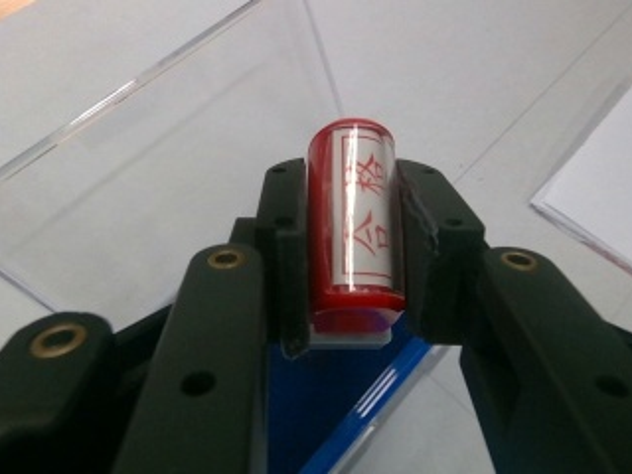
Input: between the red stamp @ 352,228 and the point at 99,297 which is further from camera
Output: the point at 99,297
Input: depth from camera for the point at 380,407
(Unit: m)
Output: approx. 0.157 meters
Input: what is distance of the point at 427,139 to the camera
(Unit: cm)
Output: approx. 22.9 centimeters
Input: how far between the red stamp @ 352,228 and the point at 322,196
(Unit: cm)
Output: approx. 1.2 centimeters
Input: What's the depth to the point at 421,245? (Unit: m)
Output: approx. 0.089 meters
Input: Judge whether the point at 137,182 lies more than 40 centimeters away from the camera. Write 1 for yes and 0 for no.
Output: 0
